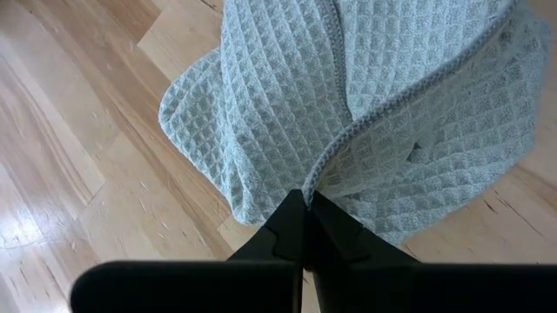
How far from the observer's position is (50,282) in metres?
0.214

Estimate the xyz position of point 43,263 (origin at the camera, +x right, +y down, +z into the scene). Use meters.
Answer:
(-0.186, 0.082, 0.218)

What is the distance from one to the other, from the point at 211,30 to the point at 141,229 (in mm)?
144

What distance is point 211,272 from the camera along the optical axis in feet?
0.114

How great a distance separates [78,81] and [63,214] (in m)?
0.106

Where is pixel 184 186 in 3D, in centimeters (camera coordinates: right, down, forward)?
(-6.3, 1.8, 18.5)

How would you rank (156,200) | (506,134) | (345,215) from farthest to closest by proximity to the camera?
1. (156,200)
2. (506,134)
3. (345,215)

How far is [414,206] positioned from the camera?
0.433ft

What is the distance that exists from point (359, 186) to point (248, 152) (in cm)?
5.5

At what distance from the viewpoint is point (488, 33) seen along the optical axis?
0.109 m

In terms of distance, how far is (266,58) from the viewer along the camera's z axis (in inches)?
5.61

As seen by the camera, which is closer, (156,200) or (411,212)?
(411,212)

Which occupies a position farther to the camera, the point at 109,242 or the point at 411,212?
the point at 109,242

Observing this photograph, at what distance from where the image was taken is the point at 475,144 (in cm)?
12.6

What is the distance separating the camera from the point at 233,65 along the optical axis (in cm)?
14.8

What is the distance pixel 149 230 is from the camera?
0.191 m

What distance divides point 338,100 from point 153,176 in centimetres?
13.4

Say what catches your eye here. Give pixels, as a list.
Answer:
- towel [306, 184]
